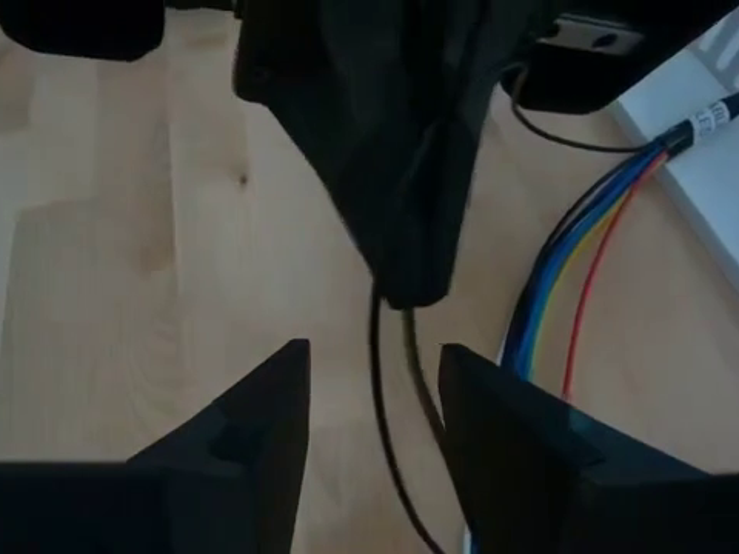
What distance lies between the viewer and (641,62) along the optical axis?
0.162 meters

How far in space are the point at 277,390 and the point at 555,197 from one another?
0.201 metres

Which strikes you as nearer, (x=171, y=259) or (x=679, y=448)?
(x=679, y=448)

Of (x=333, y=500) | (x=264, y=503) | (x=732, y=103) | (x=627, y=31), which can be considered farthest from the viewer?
(x=732, y=103)

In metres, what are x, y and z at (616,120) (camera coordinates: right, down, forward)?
(0.123, -0.078, 0.261)

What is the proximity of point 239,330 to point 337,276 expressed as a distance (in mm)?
51

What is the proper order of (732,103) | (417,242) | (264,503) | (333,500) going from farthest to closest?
1. (732,103)
2. (333,500)
3. (417,242)
4. (264,503)

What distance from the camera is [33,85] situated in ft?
0.971

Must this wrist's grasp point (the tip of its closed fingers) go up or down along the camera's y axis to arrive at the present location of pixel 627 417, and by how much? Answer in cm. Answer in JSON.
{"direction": "down", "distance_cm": 3.5}

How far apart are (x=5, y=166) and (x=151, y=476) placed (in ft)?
1.018

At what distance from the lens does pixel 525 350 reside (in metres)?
0.209

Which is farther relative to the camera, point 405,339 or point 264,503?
point 405,339

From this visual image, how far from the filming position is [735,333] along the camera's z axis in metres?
0.213

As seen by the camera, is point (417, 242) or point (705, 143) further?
point (705, 143)

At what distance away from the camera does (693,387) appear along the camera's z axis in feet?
0.669

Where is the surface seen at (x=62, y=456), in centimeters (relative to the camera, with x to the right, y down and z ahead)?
(-12.7, 7.4, 19.6)

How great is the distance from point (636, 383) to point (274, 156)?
0.197 meters

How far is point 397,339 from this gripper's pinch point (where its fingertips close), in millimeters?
107

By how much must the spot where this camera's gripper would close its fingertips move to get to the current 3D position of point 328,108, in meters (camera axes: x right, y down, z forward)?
(-0.011, -0.058, 0.006)

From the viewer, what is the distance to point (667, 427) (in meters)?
0.197

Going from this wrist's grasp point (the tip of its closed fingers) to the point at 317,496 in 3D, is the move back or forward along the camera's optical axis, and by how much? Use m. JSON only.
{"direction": "forward", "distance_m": 0.079}

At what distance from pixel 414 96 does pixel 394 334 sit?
0.124 meters

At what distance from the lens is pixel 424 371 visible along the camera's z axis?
20.9 centimetres

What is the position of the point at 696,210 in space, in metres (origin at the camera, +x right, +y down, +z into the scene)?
(0.143, -0.029, 0.231)

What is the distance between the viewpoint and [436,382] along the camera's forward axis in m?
0.207

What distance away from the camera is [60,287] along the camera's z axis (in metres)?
0.231
